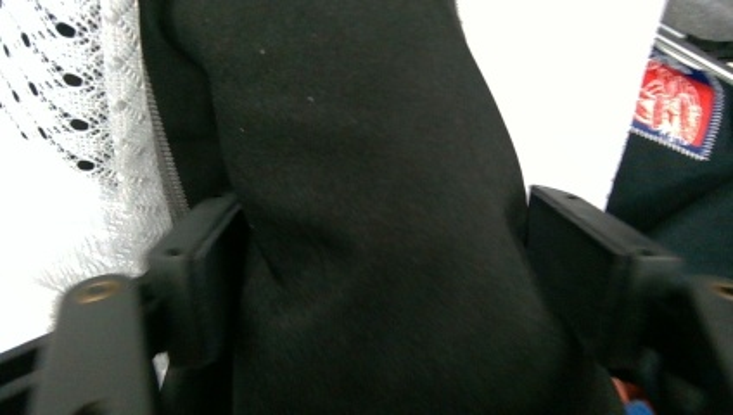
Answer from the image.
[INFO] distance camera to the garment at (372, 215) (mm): 75
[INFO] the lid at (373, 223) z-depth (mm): can't see any lid
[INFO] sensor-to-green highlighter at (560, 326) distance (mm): not in the image
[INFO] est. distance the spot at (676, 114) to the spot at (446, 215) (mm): 232
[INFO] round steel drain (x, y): not found
